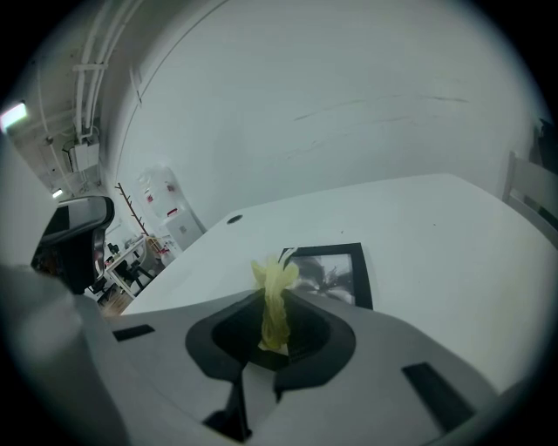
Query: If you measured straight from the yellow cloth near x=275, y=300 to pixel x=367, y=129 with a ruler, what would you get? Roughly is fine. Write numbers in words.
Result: Seventy-one centimetres
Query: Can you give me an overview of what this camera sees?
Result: A gripper holds something crumpled and yellowish over a white table, with a dark-framed, greyish picture or panel lying on it. A plain white wall with a few faint marks rises behind the table. Off to the left, the room opens up to a cluttered area with pipes and lights along the ceiling.
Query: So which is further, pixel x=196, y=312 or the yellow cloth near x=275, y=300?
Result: The yellow cloth near x=275, y=300
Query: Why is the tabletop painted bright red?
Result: It isn't red; the tabletop is white.
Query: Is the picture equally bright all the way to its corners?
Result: No, the corners fall off into black around the wide, fisheye-like view.
